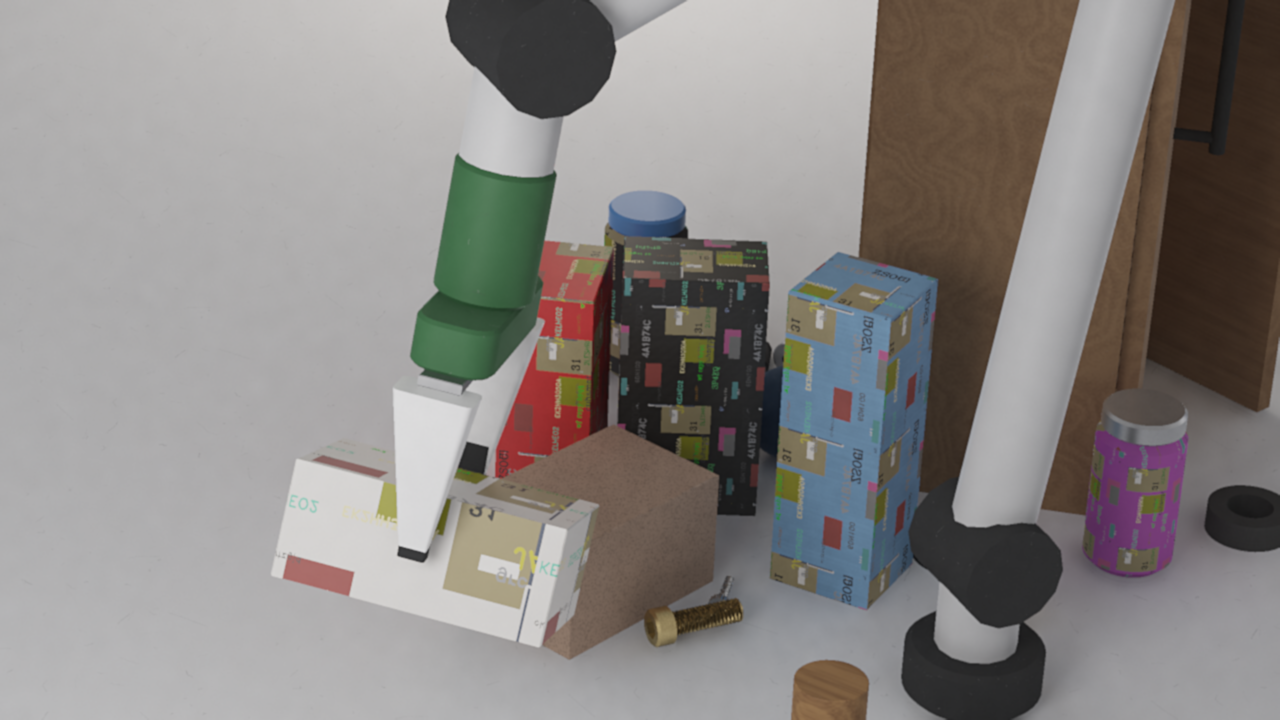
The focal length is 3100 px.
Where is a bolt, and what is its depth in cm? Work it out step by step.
Location: (689, 620)
Opposite edges: (645, 629), (742, 610)
Size in pixels = sqrt((742 - 645)^2 + (629 - 610)^2) = 99 px
Actual size ≈ 6.3 cm
Depth = focal length * actual size / size in pixels = 3100 * 6.3 / 99 = 197.3 cm
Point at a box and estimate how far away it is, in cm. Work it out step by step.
Location: (697, 355)
Opposite edges: (689, 460), (697, 239)
Size in pixels = sqrt((697 - 689)^2 + (460 - 239)^2) = 221 px
Actual size ≈ 14.9 cm
Depth = focal length * actual size / size in pixels = 3100 * 14.9 / 221 = 209.0 cm
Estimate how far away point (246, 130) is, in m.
2.65
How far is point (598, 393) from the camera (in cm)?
209.0
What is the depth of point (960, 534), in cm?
185.9
